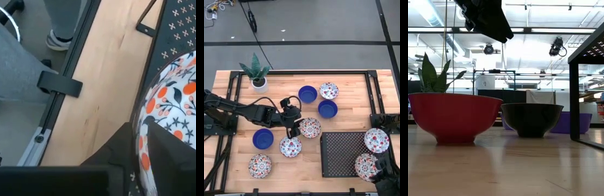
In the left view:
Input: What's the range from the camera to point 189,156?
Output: 5.9 centimetres
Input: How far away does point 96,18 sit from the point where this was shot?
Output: 30.2 centimetres
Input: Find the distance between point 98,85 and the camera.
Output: 28.8 centimetres
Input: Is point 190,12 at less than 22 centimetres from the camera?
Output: yes
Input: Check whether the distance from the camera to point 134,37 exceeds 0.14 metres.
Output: yes
